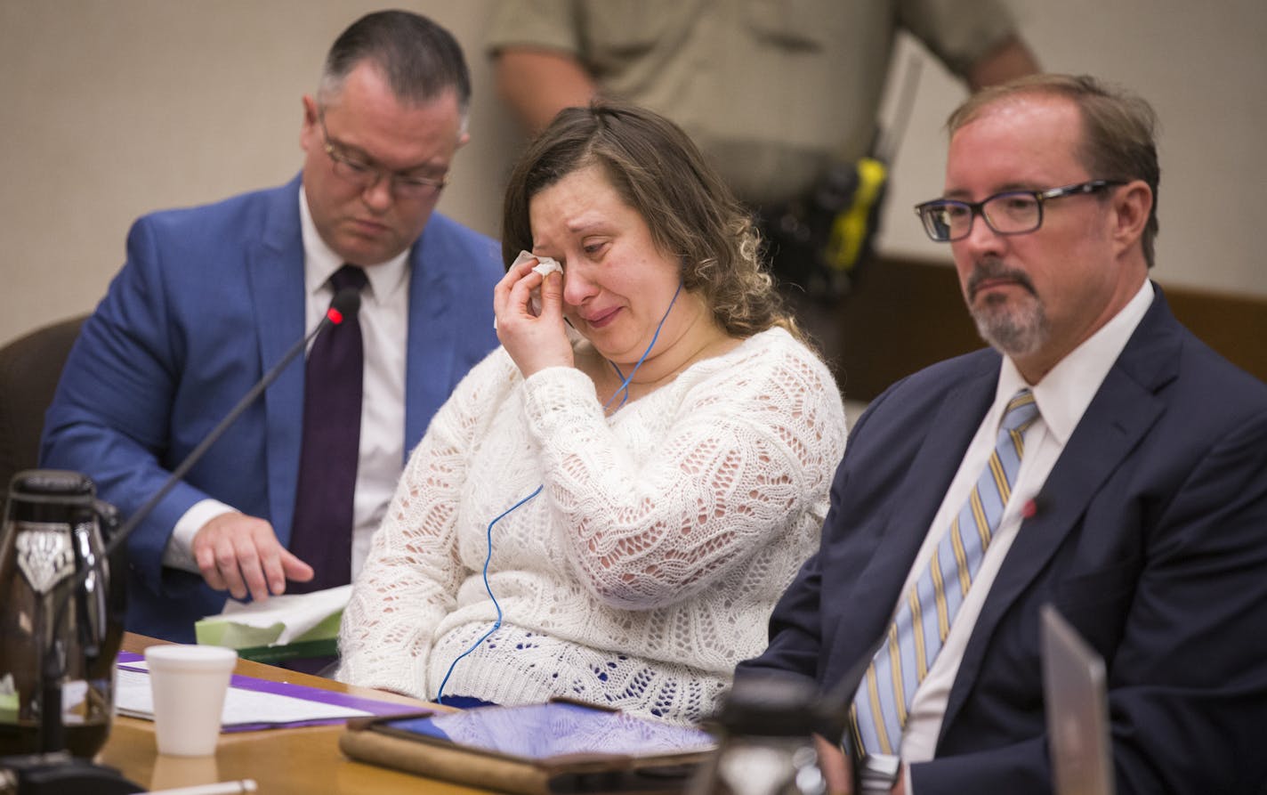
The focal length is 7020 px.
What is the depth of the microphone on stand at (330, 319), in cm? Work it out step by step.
Edge pixels: (358, 291), (106, 545)
True span ≈ 28.3 cm
Span in pixels = sqrt((358 - 106)^2 + (545 - 291)^2) = 358 px
Depth = focal length * true span / span in pixels = 7020 * 28.3 / 358 = 554.9 cm
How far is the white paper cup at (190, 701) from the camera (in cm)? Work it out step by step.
Edge pixels: (190, 645), (190, 757)
True span ≈ 8.4 cm
Span in pixels = 757 - 645 = 112 px
Depth = focal length * true span / span in pixels = 7020 * 8.4 / 112 = 526.5 cm
